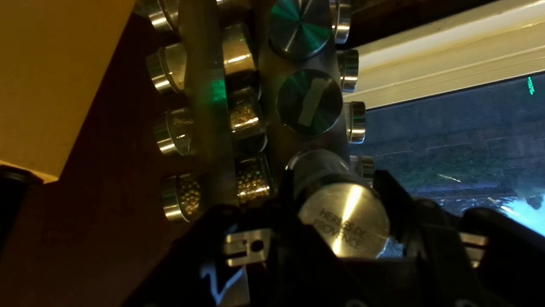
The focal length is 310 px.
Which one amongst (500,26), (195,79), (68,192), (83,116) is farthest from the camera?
(500,26)

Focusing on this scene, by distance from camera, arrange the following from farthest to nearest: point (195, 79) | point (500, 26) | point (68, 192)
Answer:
point (500, 26) → point (68, 192) → point (195, 79)

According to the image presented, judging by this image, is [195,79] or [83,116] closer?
[83,116]

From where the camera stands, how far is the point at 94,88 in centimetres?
22.4

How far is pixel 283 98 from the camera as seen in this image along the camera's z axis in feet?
0.683

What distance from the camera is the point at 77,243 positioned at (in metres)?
0.315

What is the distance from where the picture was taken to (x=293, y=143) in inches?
9.14

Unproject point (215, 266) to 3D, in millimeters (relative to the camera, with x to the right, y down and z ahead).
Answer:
(-19, 35, 98)

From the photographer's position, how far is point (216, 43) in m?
0.248

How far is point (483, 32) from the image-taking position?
0.366 meters

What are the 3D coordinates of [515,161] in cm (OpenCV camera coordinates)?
(107.8, 3.0, 140.1)

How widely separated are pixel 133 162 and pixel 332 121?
0.255 m

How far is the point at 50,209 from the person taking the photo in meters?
0.304

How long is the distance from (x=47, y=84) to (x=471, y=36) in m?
0.427

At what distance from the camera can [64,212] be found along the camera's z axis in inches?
12.24

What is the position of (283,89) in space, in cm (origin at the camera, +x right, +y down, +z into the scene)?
(0.5, -4.3, 20.8)

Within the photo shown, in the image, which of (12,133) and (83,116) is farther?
(83,116)

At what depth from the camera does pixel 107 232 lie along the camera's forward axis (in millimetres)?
334

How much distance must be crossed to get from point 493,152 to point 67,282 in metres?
1.639

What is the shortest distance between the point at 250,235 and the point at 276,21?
15.9cm

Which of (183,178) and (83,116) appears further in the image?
(183,178)

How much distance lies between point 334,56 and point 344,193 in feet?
0.495

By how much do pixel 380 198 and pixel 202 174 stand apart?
0.507 ft
